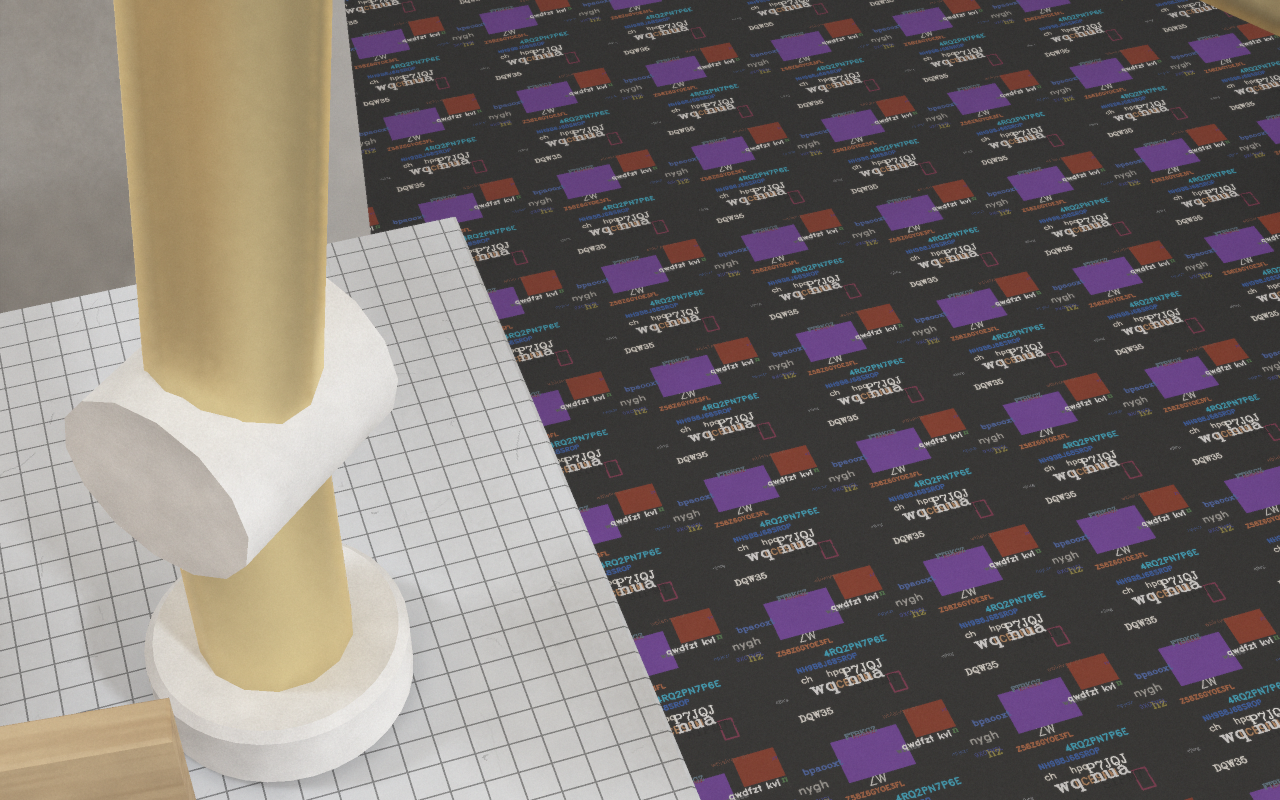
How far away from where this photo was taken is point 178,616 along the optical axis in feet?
2.83

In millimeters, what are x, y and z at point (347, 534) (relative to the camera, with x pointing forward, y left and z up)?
(942, 134, -62)

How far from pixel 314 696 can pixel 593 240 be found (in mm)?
1358

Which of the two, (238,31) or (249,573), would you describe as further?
(249,573)

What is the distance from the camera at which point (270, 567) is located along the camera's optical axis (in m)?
0.78

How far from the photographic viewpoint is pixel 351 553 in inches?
34.99

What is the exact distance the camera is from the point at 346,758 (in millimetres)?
849

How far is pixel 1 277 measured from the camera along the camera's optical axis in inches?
57.36

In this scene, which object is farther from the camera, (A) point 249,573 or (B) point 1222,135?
(B) point 1222,135

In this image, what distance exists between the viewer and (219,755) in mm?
836

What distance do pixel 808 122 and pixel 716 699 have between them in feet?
2.62

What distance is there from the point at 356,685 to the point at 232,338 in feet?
0.69

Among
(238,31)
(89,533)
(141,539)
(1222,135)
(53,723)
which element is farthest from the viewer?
(1222,135)

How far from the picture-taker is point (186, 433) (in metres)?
0.71

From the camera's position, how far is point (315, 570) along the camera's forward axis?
801mm

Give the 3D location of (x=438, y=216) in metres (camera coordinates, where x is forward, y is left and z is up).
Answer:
(2.184, 0.215, 0.196)

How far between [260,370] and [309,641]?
163 millimetres

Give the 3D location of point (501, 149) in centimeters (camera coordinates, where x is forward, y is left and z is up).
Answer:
(226.2, 15.3, 27.7)

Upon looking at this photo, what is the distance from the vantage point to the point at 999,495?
192.0 cm

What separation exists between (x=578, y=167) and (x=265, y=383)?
155.6cm

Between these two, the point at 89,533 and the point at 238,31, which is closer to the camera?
the point at 238,31

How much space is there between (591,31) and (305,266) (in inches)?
70.09

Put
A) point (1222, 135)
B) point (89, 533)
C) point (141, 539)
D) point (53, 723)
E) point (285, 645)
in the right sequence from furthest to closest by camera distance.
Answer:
point (1222, 135) > point (89, 533) > point (285, 645) > point (141, 539) > point (53, 723)
